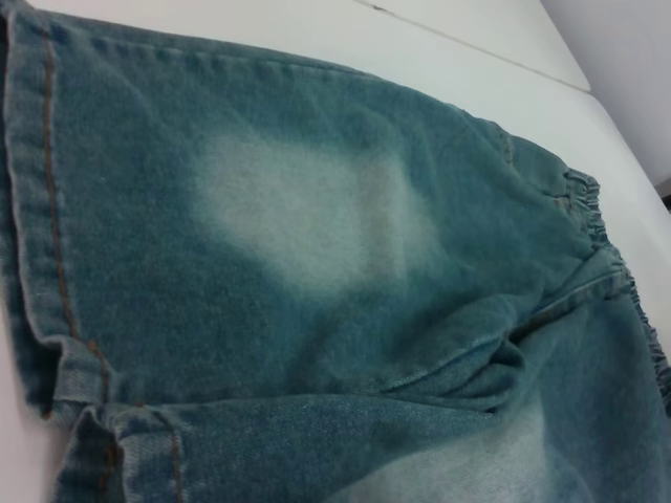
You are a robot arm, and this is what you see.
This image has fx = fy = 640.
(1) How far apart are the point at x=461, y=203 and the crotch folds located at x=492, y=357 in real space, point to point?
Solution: Roughly 142 millimetres in a straight line.
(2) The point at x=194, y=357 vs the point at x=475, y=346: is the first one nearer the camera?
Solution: yes
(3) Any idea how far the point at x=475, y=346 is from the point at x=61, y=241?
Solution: I'd say 196 millimetres.
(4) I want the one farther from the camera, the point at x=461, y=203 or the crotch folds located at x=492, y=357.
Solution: The point at x=461, y=203 is the more distant one.
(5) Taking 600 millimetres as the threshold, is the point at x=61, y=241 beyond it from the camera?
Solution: no
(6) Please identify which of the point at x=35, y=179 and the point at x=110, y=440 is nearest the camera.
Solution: Closer: the point at x=110, y=440
